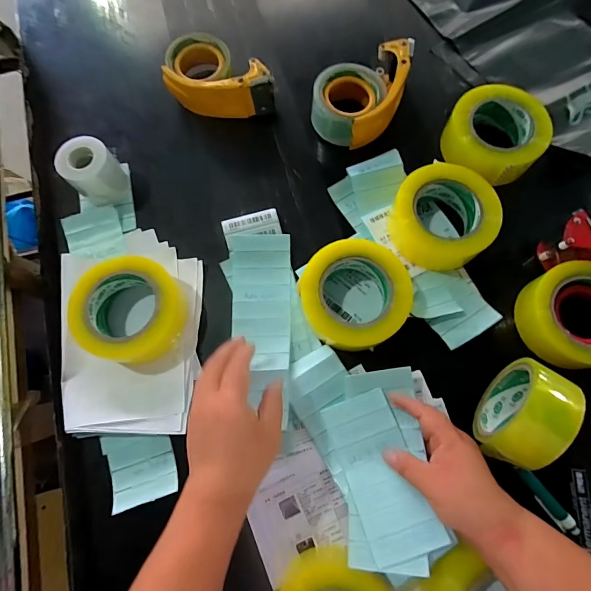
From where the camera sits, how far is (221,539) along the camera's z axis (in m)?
0.301

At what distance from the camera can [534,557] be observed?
305 millimetres

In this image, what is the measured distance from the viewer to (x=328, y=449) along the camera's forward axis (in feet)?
1.373

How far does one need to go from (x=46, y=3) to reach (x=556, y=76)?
870 millimetres

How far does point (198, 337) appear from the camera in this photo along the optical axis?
471 millimetres

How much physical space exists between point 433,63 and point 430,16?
0.092 metres

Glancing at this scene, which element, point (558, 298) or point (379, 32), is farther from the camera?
point (379, 32)

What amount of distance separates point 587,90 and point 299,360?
619mm

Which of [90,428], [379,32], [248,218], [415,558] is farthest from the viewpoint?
[379,32]

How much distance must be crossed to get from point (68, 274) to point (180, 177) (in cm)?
20.4

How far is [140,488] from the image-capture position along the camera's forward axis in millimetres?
419

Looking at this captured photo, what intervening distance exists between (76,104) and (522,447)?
2.514ft

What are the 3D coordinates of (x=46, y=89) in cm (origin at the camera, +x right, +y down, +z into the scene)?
(-40.8, -33.9, 60.6)

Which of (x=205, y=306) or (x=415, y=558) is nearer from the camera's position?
(x=415, y=558)

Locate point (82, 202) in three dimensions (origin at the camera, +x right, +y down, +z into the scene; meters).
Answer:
(-0.312, -0.136, 0.539)

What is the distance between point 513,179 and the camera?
0.521 metres

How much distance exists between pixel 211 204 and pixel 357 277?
0.229 meters

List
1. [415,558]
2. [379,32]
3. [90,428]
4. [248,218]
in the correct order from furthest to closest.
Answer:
[379,32], [248,218], [90,428], [415,558]

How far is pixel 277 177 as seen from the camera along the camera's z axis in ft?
1.759

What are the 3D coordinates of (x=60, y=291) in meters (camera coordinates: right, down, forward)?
(-0.309, -0.005, 0.485)

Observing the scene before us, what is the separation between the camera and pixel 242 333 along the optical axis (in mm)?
471

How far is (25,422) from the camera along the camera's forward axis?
0.443 meters

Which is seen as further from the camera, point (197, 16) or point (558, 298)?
point (197, 16)
